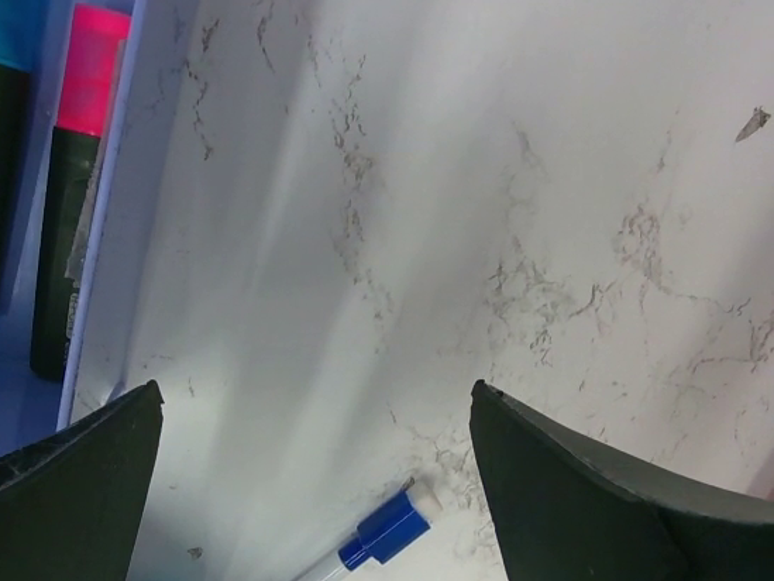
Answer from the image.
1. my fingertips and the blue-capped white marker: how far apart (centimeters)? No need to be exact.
7
